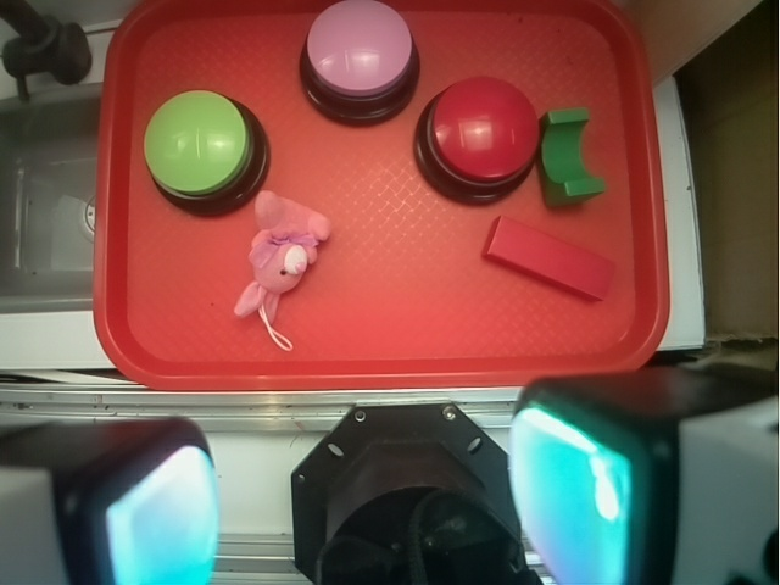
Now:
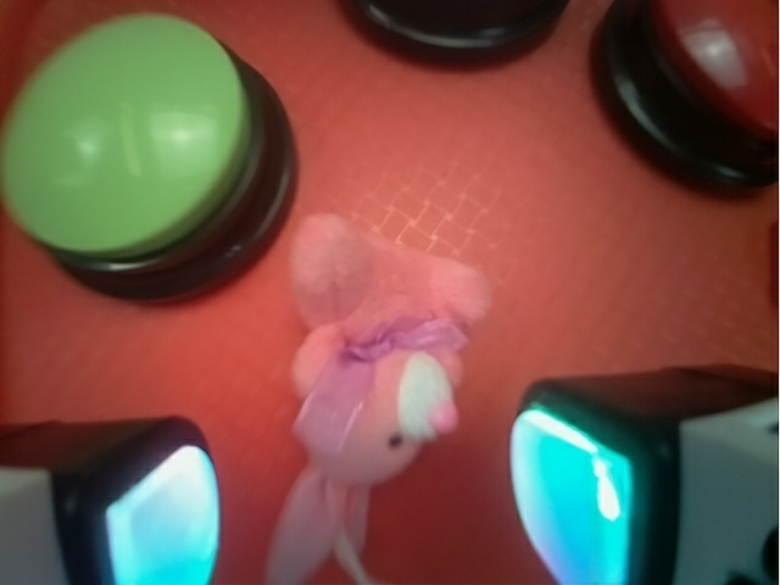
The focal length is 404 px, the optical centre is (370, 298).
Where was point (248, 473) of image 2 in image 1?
[230, 289]
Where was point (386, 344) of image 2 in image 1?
[287, 240]
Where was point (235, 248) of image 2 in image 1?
[239, 195]
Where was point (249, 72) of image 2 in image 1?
[251, 120]
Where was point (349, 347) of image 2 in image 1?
[273, 239]
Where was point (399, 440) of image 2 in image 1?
[284, 272]
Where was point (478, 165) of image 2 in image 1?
[349, 174]
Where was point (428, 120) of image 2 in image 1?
[331, 149]
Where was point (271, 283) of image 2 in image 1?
[250, 213]
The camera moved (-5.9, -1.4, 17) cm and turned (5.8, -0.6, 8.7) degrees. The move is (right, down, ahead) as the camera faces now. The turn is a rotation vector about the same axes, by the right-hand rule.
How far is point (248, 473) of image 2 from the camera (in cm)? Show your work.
Match in image 1: (230, 289)
Lens distortion: small
With the camera's turn undone = (230, 289) rotated by (-5.8, 0.6, -8.7) degrees = (237, 351)
Parallax in y = 351 − 473 = -122 px
Pixels from centre = 351 − 298 = 53 px
Depth = (focal length × move down − pixels from centre × move ahead) / parallax = (404 × (-1.4) − 53 × 17) / (-122) = (-565.6 − 901) / (-122) = -1466.6 / (-122) = 12.0 cm
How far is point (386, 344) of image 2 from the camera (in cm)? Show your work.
Match in image 1: (287, 240)
Lens distortion: small
With the camera's turn undone = (287, 240) rotated by (-5.8, 0.6, -8.7) degrees = (287, 294)
Parallax in x = 287 − 386 = -99 px
Pixels from centre = 287 − 370 = -83 px
Depth = (focal length × move right − pixels from centre × move ahead) / parallax = (404 × (-5.9) − (-83) × 17) / (-99) = (-2383.6 − (-1411)) / (-99) = -972.6 / (-99) = 9.8 cm
